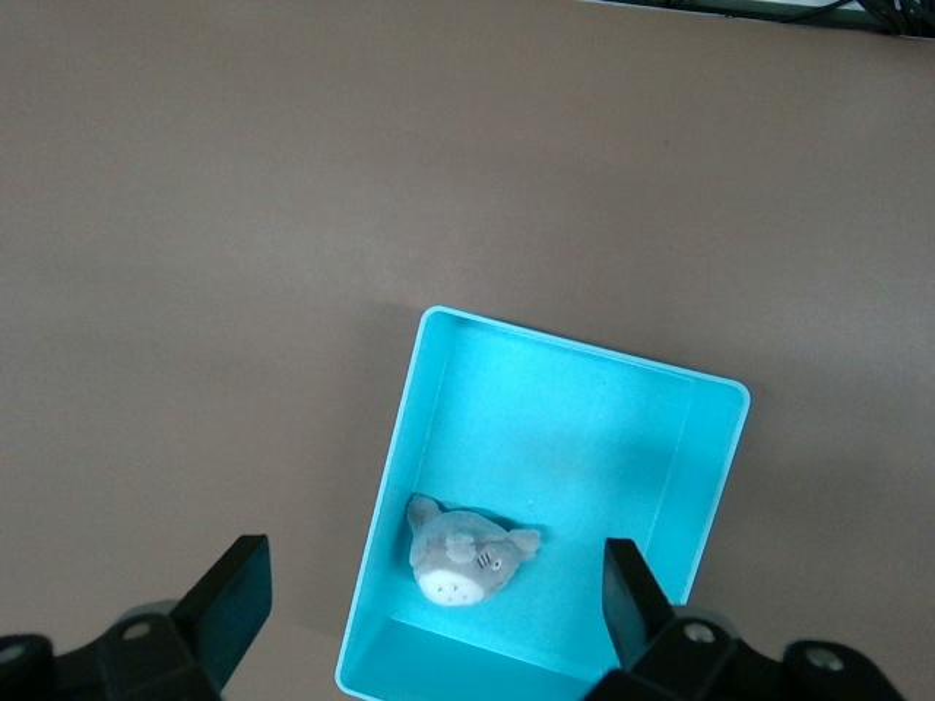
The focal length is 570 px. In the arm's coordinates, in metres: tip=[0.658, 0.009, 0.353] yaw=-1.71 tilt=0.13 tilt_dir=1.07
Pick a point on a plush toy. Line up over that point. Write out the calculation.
Plush toy: at (462, 555)
Spot straight below the gripper: (508, 407)
Gap right in the picture ≈ -0.035 m
Gap up in the picture ≈ -0.112 m
Picture right, in the arm's axes = (cos(yaw), sin(yaw)) = (cos(-1.71), sin(-1.71)) = (-0.139, -0.990)
Picture up, in the arm's axes = (-sin(yaw), cos(yaw)) = (0.990, -0.139)
Move = gap right × picture right + gap up × picture up = -0.035 × (-0.139, -0.990) + (-0.112) × (0.990, -0.139) = (-0.106, 0.050) m
New position = tip + move = (0.658, 0.009) + (-0.106, 0.050) = (0.552, 0.059) m
Length of the move = √((-0.106)² + 0.050²) = 0.117 m
Lined up before the move (within 0.02 m)? 0.117 ≥ 0.02, so no
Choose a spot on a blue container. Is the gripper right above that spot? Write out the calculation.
Blue container: at (586, 444)
Spot straight below the gripper: (508, 407)
Gap right in the picture ≈ 0.070 m
Gap up in the picture ≈ -0.034 m
Picture right, in the arm's axes = (cos(yaw), sin(yaw)) = (cos(-1.71), sin(-1.71)) = (-0.139, -0.990)
Picture up, in the arm's axes = (-sin(yaw), cos(yaw)) = (0.990, -0.139)
Move = gap right × picture right + gap up × picture up = 0.070 × (-0.139, -0.990) + (-0.034) × (0.990, -0.139) = (-0.043, -0.065) m
New position = tip + move = (0.658, 0.009) + (-0.043, -0.065) = (0.615, -0.056) m
Length of the move = √((-0.043)² + (-0.065)²) = 0.078 m
Lined up (within 0.02 m)? 0.078 ≥ 0.02, so no
